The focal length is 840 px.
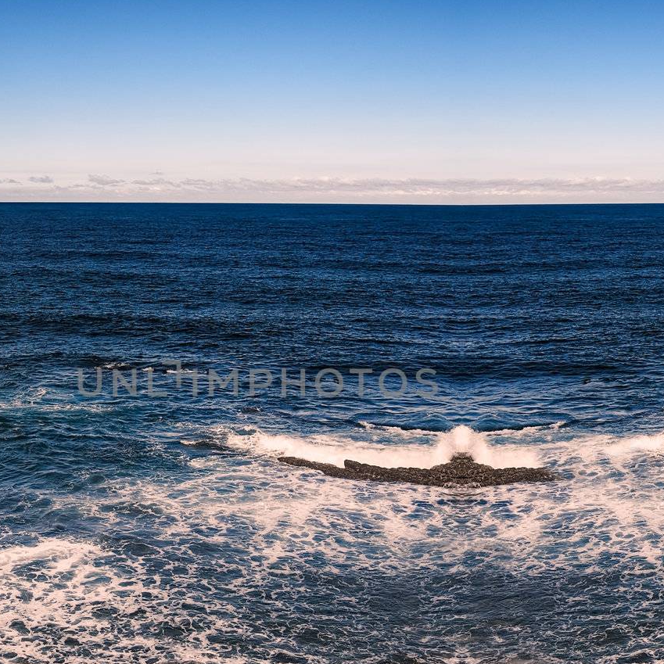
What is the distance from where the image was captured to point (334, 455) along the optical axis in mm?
31411

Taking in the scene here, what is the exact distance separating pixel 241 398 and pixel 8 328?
949 inches

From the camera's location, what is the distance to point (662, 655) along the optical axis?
59.3 ft

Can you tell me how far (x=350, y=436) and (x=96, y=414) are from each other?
11298mm

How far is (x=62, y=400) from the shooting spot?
38.1 meters

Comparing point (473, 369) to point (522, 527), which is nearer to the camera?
point (522, 527)

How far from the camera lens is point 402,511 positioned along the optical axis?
26.1m

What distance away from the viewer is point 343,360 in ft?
158

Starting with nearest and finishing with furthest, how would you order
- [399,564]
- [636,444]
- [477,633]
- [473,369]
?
[477,633], [399,564], [636,444], [473,369]

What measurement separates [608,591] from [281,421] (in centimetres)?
1753

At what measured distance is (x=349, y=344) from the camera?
175 feet

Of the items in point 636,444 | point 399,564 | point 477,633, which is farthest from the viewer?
point 636,444

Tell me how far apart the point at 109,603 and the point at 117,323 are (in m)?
41.2

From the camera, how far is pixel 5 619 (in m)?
18.5

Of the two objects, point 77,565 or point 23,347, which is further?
point 23,347

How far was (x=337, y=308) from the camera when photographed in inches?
2689

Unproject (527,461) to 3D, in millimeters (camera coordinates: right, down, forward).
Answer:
(7092, 4808, 31246)

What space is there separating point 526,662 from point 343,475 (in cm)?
1238

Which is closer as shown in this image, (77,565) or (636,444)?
(77,565)

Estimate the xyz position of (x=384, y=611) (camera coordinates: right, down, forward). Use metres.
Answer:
(1.22, 6.62, 19.65)

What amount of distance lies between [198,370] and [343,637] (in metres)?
28.6

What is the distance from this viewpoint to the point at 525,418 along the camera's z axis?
37.3 m

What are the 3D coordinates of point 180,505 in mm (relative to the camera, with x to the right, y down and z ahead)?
(-4831, 5535, 26017)
